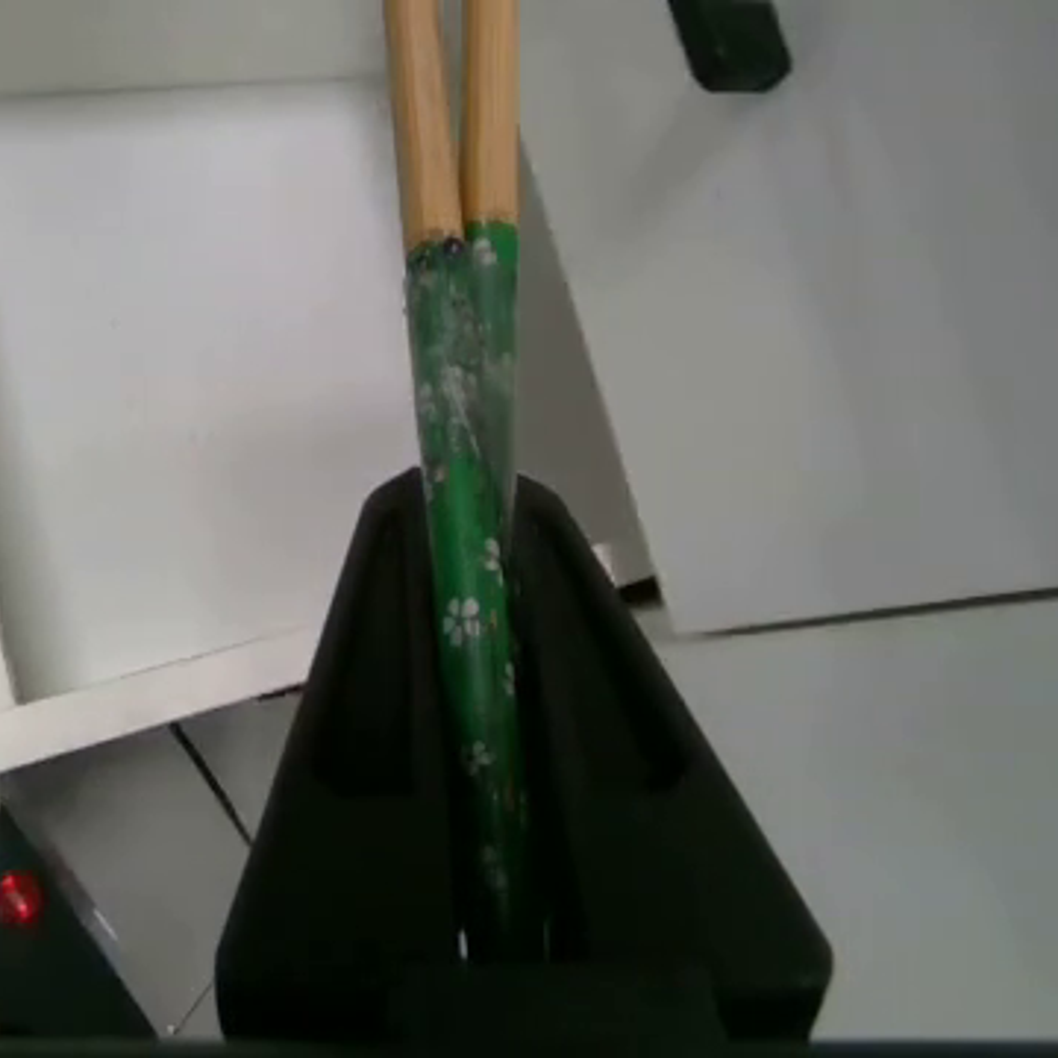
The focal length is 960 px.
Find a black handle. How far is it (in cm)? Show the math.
Position in the image: (733, 45)
Edge pixels: (686, 47), (786, 47)
Size in pixels = 786 - 686 = 100 px
Real size ≈ 2.4 cm
Distance from the camera = focal length · real size / size in pixels = 960 · 2.4 / 100 = 23.0 cm
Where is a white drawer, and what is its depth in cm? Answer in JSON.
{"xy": [86, 260], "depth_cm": 46.9}
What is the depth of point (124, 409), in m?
0.464
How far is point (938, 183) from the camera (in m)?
0.211
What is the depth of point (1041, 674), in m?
0.211
